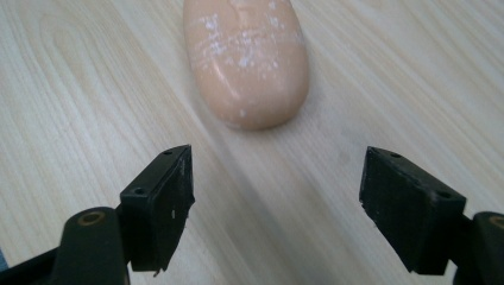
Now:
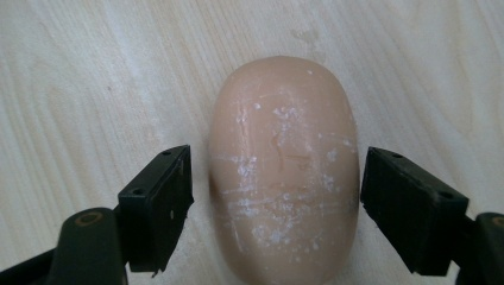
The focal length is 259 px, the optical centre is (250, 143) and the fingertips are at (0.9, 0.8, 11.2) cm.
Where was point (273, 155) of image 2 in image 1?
[229, 10]
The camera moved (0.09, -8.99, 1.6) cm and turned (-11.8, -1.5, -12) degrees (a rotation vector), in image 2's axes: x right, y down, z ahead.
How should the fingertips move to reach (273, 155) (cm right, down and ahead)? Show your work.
Same point in image 1: (229, 10)
Lens distortion: small
Without the rotation = (229, 10) rotated by (11.8, 1.5, 12) degrees = (272, -67)
Disparity in y = -67 − 155 = -222 px
Pixels from centre = -67 − 143 = -210 px
Depth = (focal length × move down − pixels from centre × move ahead) / disparity = (259 × (-8.99) − (-210) × 1.6) / (-222) = (-2328.41 − (-336)) / (-222) = -1992.41 / (-222) = 9.0 cm
Right of the camera = (x − centre x) × depth / focal length = (273 − 250) × 9.0 / 259 = 0.8 cm
Down from the camera = (y − centre y) × depth / focal length = (155 − 143) × 9.0 / 259 = 0.4 cm
Offset = (right, down, depth) − fingertips = (0.8, 0.4, 9.0) − (0.9, 0.8, 11.2) = (-0.1, -0.4, -2.2) cm
Between the fingers? maybe
